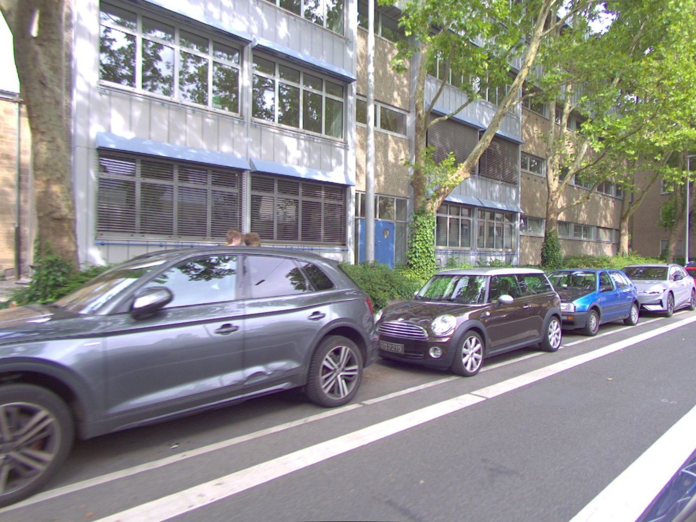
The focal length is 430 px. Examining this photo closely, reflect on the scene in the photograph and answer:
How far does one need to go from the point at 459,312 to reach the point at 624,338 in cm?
492

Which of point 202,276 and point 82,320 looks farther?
point 202,276

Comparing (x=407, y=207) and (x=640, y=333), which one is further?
(x=407, y=207)

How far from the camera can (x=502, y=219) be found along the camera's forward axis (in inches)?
932

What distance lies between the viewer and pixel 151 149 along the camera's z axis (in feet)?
37.0

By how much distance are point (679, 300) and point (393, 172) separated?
10924mm

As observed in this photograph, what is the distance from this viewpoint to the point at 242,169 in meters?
13.2

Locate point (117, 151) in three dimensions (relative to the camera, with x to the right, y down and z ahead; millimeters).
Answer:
(-6008, -2741, 11229)

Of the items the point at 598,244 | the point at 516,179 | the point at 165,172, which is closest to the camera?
the point at 165,172

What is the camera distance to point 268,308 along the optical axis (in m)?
4.01

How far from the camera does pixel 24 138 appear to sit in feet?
60.4

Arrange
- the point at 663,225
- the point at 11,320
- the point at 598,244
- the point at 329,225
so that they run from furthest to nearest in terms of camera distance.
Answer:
the point at 663,225, the point at 598,244, the point at 329,225, the point at 11,320

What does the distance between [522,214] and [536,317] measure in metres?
19.4

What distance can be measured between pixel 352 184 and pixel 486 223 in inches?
512

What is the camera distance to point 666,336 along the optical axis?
8.82 m

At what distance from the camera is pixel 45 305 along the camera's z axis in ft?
11.7

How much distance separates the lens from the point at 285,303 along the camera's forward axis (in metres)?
4.19

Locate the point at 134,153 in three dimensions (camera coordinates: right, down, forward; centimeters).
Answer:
(-557, -270, 1125)

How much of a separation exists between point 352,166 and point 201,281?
12.1m

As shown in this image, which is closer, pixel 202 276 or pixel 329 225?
pixel 202 276

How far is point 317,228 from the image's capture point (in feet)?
49.6

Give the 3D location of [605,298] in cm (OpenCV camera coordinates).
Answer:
(561, 77, 939)

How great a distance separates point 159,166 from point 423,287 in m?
9.29
